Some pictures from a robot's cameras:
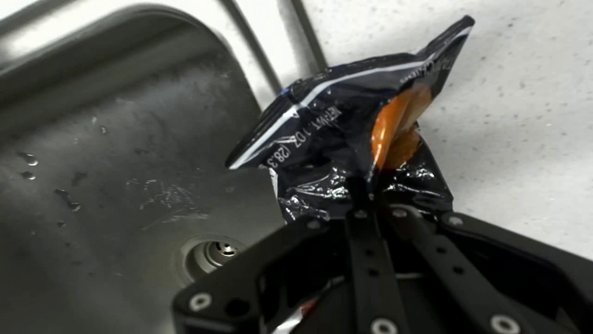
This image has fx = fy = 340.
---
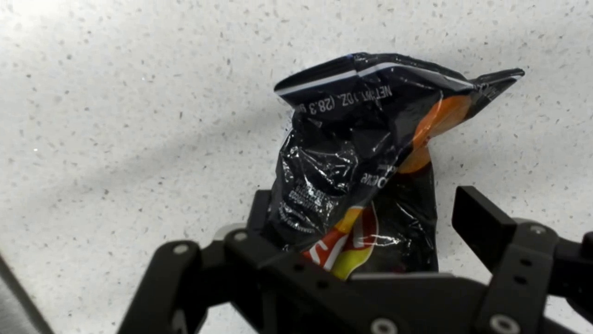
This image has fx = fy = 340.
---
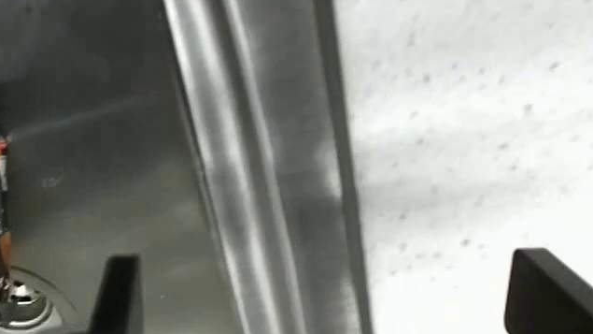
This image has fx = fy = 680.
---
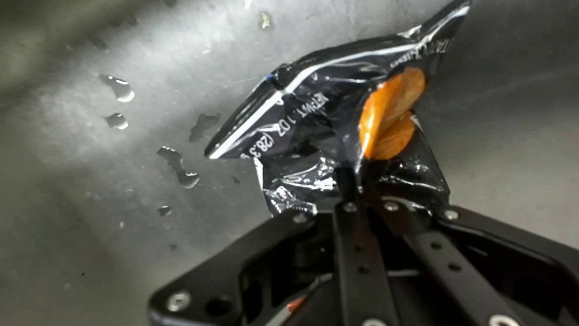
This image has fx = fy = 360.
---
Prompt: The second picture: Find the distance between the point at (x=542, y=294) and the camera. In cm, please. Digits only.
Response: 7.7

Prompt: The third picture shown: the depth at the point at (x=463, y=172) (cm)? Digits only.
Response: 24.8

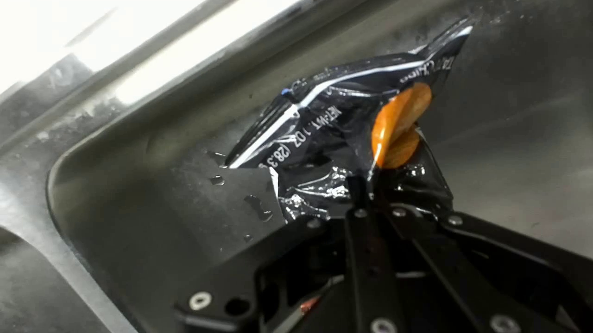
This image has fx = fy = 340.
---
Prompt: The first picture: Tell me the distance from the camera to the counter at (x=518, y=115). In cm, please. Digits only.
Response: 21.5

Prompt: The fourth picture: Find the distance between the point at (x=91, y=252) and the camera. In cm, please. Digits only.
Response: 23.6

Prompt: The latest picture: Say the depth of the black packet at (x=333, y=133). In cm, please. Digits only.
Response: 13.9

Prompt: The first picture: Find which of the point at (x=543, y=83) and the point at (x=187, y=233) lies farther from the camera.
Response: point at (x=187, y=233)

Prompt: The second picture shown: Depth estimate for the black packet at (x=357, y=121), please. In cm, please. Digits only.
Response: 17.1

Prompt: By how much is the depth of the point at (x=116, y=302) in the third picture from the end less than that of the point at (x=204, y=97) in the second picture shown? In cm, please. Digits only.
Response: 5.8

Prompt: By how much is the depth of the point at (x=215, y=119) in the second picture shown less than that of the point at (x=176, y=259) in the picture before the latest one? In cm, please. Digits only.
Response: 7.5

